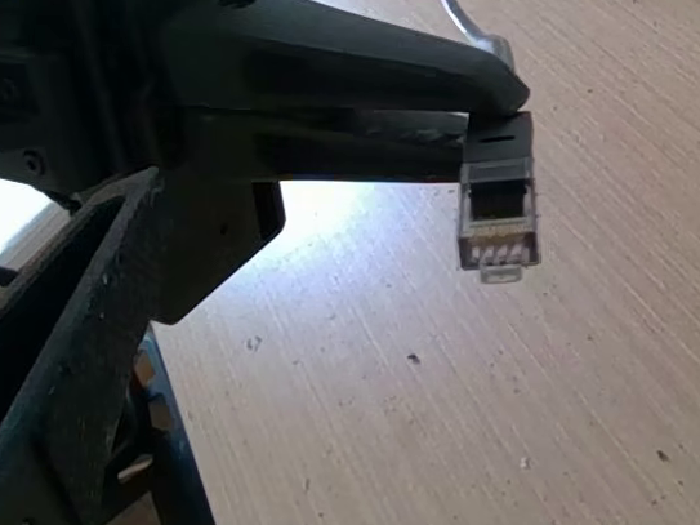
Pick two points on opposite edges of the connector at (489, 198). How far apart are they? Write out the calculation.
Real size ≈ 1.3 cm
Opposite edges: (459, 200), (534, 196)
Apparent size = √((534 − 459)² + (200 − 196)²) = 75 px
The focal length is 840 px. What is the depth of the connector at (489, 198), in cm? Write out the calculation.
Distance = focal length × real size / apparent size = 840 × 1.3 / 75 = 14.6 cm
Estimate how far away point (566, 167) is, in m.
0.46
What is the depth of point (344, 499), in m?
0.44
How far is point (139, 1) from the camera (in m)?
0.18
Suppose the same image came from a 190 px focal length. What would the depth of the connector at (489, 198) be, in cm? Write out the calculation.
Distance = focal length × real size / apparent size = 190 × 1.3 / 75 = 3.3 cm
